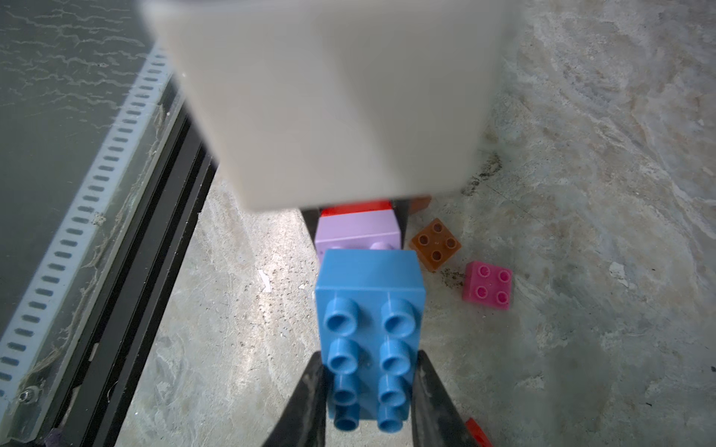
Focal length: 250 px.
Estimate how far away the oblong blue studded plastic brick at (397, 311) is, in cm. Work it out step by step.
Physical size ~ 1.2 cm
Edges: (396, 298), (400, 337)
Apparent size = sqrt((400 - 396)**2 + (337 - 298)**2) = 39 px
Depth = focal length * physical size / apparent size = 250 * 1.2 / 39 = 7.7 cm
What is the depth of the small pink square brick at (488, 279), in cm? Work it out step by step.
Physical size ~ 3.0 cm
Edges: (483, 303), (492, 265)
Apparent size = sqrt((492 - 483)**2 + (303 - 265)**2) = 39 px
Depth = focal length * physical size / apparent size = 250 * 3.0 / 39 = 19.2 cm
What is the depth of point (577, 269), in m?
0.218
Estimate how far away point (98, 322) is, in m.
0.233
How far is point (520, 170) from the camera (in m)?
0.245
